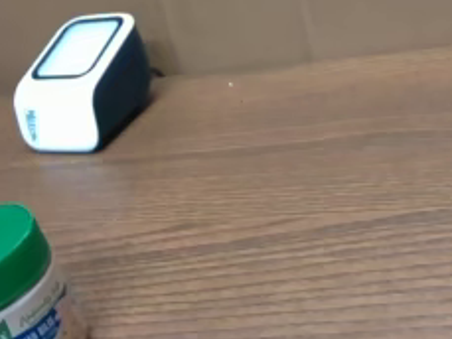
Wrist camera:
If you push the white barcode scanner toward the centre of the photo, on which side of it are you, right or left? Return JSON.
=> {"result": "left"}
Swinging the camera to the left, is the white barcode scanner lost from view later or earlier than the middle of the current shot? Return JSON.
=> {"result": "later"}
